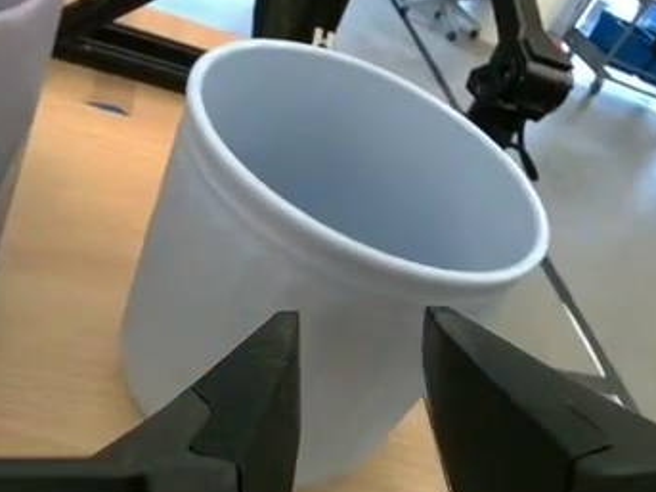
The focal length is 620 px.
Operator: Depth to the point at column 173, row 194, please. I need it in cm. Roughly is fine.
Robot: 13
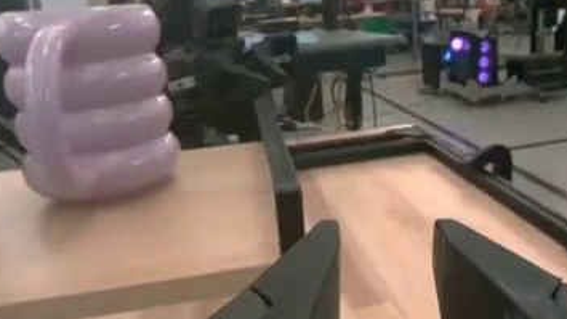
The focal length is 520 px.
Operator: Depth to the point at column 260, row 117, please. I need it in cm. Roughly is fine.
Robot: 33
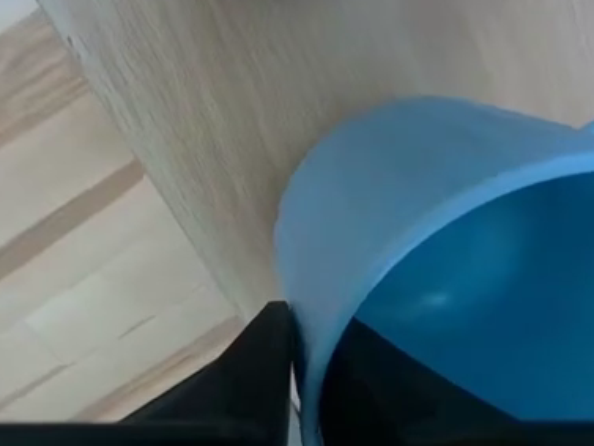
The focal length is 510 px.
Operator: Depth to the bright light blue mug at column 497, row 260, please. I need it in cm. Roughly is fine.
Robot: 16
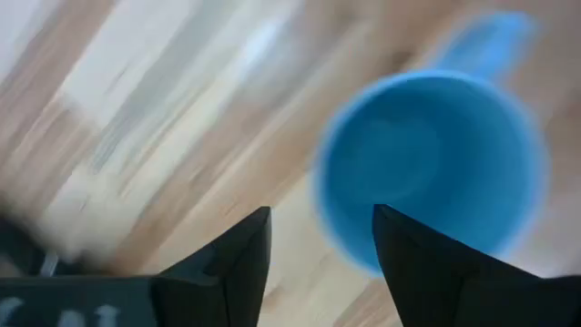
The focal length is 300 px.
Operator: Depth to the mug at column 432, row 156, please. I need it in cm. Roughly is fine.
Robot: 20
